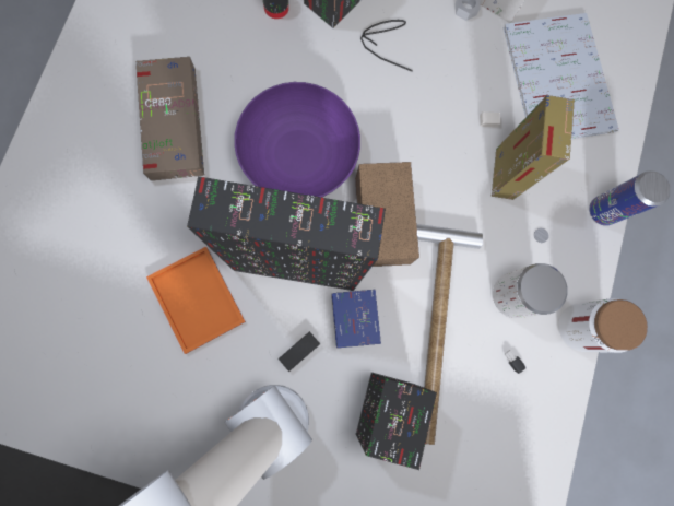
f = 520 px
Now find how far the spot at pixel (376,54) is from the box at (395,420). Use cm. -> ~61.0 centimetres
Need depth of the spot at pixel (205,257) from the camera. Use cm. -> ~82.5 centimetres
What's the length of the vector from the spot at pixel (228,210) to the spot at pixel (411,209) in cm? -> ~34.3 centimetres
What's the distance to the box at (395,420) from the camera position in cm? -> ~64.6 centimetres
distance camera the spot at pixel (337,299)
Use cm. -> ~79.8 centimetres
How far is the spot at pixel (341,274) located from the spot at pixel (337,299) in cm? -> ~13.3 centimetres
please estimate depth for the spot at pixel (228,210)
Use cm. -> ~52.1 centimetres
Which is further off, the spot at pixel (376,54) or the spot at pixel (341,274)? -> The spot at pixel (376,54)
